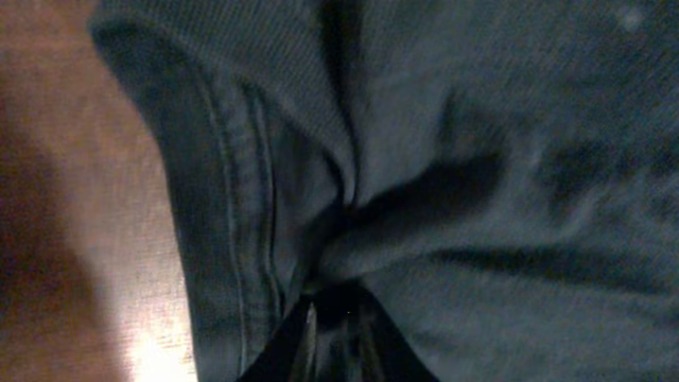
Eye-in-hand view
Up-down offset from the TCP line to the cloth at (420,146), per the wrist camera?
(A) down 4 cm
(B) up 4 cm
(B) up 4 cm
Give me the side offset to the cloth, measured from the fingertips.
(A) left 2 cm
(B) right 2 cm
(B) right 2 cm
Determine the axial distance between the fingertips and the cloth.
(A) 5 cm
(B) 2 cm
(B) 2 cm
